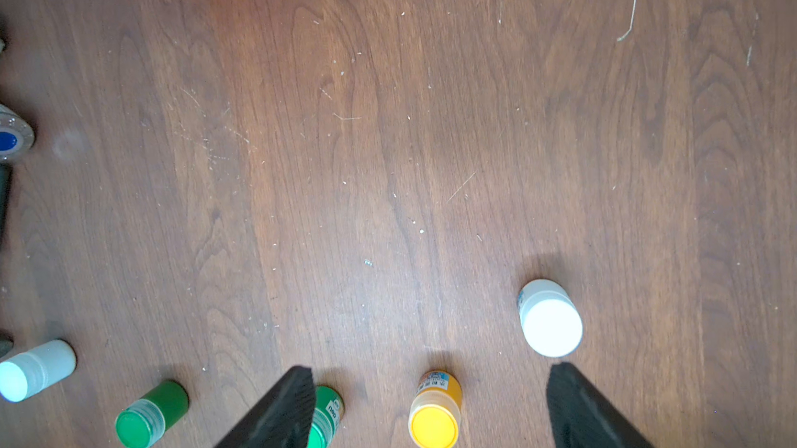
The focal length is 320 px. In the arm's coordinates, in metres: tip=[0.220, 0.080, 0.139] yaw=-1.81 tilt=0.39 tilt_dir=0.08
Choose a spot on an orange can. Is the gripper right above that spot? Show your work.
Orange can: at (434, 427)
Going straight down, the gripper lands at: (461, 261)
Offset right in the picture ~ -0.014 m
Offset up in the picture ~ -0.094 m
Picture right, in the arm's axes = (cos(yaw), sin(yaw)) = (cos(-1.81), sin(-1.81)) = (-0.237, -0.972)
Picture up, in the arm's axes = (-sin(yaw), cos(yaw)) = (0.972, -0.237)
Move = offset right * picture right + offset up * picture up = -0.014 * (-0.237, -0.972) + (-0.094) * (0.972, -0.237) = (-0.088, 0.036) m
Goal = tip + move = (0.220, 0.080) + (-0.088, 0.036) = (0.132, 0.116) m
Distance to move = sqrt((-0.088)**2 + 0.036**2) = 0.095 m
Lined up (within 0.02 m)? 0.095 >= 0.02, so no
